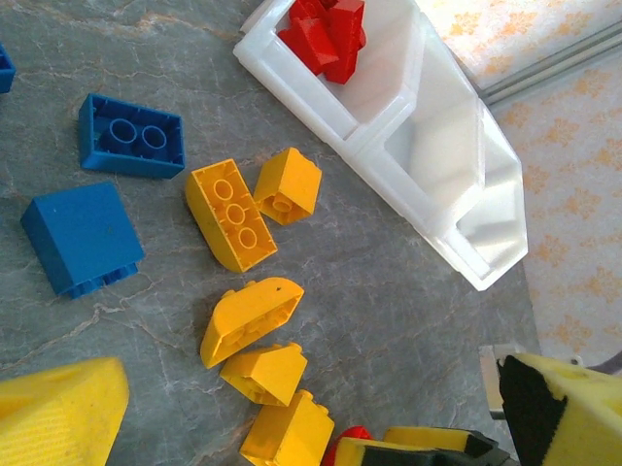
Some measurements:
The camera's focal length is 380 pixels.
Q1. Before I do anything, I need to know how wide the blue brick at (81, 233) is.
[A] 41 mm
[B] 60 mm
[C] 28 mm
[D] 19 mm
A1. A

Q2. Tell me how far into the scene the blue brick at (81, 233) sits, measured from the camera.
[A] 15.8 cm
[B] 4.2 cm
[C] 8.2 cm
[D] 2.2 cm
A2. A

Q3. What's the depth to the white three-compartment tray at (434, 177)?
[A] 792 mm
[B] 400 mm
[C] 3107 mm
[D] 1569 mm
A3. B

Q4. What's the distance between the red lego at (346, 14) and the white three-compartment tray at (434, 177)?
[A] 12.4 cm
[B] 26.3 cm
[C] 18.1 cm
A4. C

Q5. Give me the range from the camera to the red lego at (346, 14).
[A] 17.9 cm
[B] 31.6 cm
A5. B

